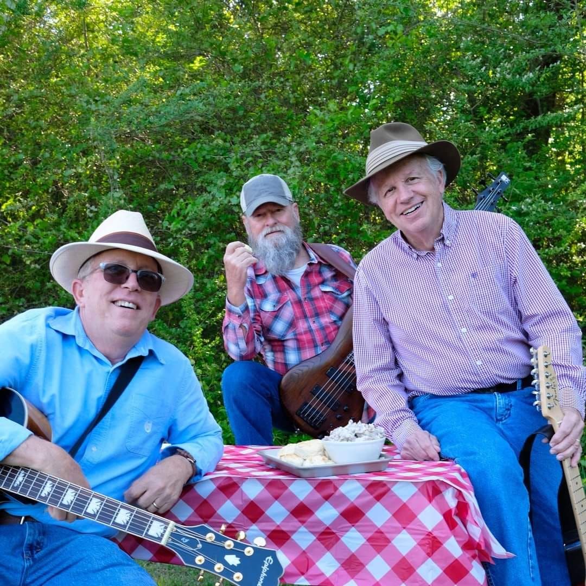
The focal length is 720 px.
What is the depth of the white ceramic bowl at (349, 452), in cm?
249.4
